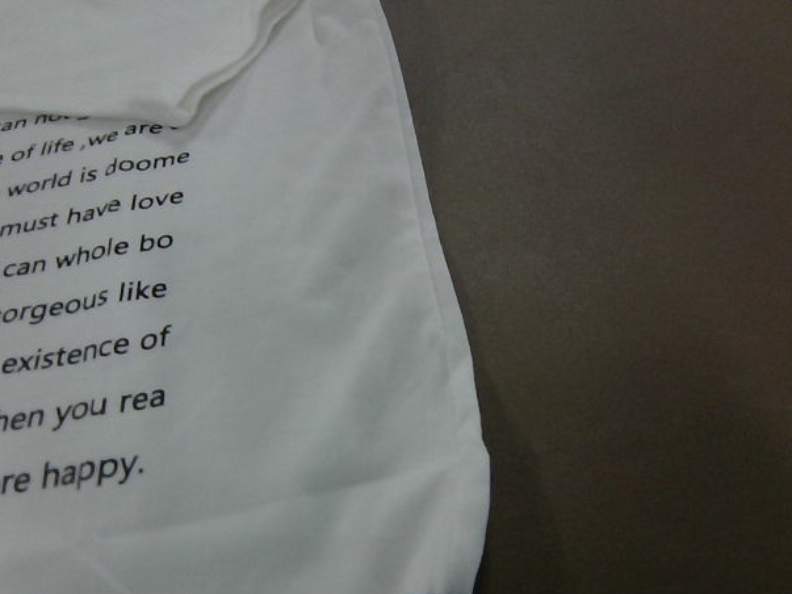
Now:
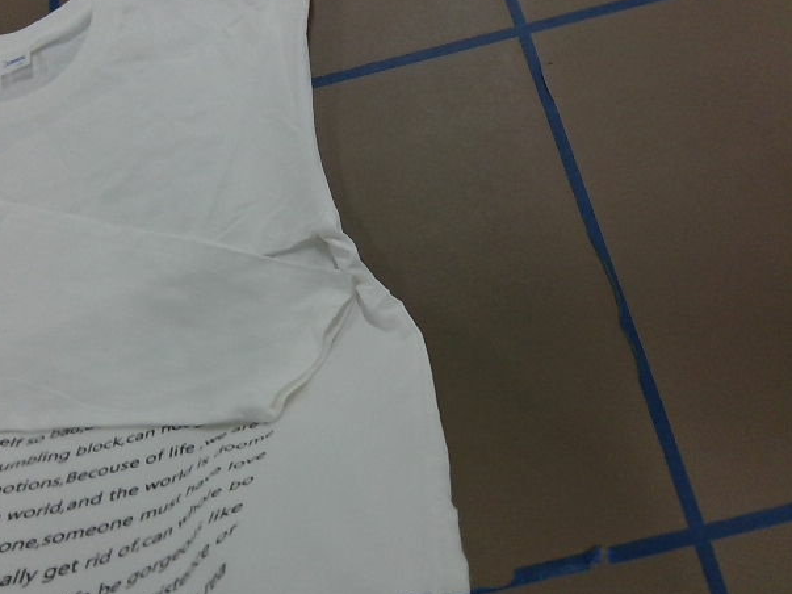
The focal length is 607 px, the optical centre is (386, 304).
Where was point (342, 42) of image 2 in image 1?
out of view
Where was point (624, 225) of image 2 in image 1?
out of view
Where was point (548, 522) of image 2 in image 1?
out of view
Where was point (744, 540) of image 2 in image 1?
out of view
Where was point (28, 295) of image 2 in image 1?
out of view
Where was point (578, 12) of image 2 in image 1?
out of view
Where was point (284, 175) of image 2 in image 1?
out of view
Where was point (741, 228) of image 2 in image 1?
out of view
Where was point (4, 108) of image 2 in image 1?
out of view
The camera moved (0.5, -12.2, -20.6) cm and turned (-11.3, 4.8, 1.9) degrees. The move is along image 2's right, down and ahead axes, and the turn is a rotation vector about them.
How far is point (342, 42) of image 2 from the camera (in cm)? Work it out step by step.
Match in image 1: out of view, so can't triangulate
Depth by eye ≈ 51.6 cm
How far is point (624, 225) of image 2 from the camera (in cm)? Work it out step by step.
Match in image 1: out of view, so can't triangulate
Depth by eye ≈ 44.3 cm
